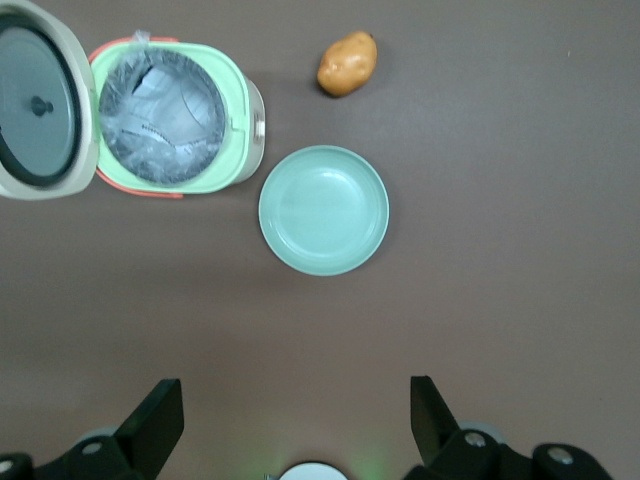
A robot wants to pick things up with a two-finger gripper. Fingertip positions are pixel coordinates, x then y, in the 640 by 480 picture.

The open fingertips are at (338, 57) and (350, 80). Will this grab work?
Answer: No

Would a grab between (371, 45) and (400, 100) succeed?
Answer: No

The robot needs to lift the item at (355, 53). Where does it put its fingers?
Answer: [[333, 38], [362, 94]]

